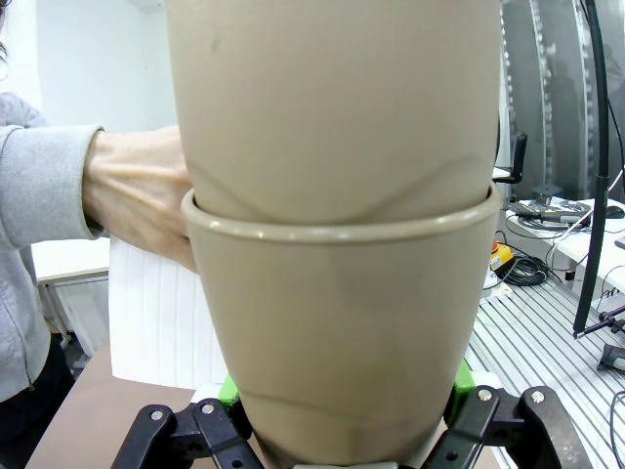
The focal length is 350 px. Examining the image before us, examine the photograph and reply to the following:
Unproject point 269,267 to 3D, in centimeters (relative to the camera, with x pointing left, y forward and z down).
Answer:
(0.8, 6.0, 0.4)

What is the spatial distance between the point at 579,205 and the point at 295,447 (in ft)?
4.444

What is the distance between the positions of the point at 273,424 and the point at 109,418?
18.94 inches

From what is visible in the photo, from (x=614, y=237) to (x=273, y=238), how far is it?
3.788 ft

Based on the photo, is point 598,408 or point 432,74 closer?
point 432,74

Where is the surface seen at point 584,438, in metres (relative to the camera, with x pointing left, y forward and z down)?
(-0.435, 0.381, 0.315)

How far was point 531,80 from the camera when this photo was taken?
318.3 cm

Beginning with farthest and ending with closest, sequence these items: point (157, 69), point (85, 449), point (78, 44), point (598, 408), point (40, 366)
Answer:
point (157, 69) → point (78, 44) → point (40, 366) → point (598, 408) → point (85, 449)

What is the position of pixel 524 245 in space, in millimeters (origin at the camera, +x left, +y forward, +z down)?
(-662, 974, 13)

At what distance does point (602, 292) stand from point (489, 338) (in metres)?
0.330

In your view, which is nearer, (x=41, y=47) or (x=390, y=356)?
(x=390, y=356)

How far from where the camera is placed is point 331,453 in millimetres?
82

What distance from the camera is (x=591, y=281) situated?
0.447m

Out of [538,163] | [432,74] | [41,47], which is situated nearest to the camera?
[432,74]

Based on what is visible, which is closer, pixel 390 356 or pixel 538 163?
pixel 390 356

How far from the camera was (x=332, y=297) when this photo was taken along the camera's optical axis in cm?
6.0

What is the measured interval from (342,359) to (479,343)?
0.733 m

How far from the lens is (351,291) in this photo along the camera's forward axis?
59 mm

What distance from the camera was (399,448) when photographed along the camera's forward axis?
0.277ft

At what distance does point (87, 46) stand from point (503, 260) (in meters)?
2.669

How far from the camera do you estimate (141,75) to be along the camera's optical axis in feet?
9.019

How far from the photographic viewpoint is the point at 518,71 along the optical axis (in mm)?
3349

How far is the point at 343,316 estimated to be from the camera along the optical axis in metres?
0.062
